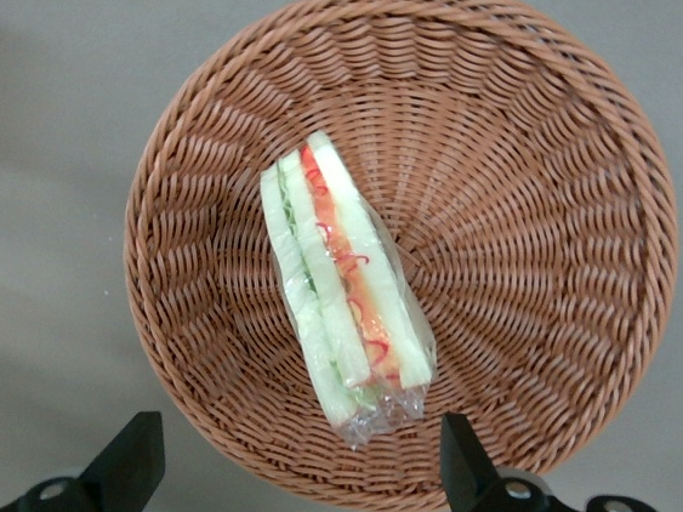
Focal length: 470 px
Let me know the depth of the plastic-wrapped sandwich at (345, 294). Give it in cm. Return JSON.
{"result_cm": 20.3}
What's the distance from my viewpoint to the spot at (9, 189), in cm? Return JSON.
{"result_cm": 31.2}
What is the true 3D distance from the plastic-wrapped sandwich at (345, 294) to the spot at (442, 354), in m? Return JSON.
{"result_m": 0.125}
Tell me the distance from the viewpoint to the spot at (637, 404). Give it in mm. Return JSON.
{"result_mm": 317}
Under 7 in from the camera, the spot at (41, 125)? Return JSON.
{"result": false}
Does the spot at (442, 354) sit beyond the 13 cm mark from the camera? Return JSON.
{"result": true}
